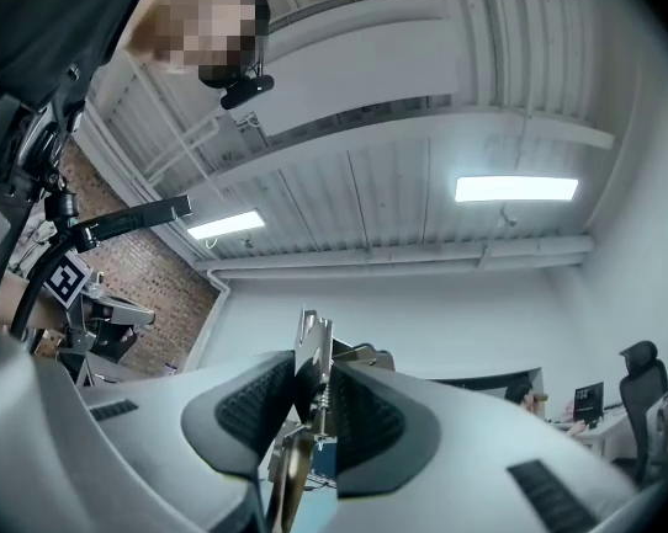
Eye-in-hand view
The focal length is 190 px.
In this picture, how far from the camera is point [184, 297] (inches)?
Somewhere near 91.8 in.
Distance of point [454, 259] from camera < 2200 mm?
yes
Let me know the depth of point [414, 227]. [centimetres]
About 203.9 cm.
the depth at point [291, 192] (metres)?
About 1.886 m.
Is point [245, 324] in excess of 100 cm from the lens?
yes
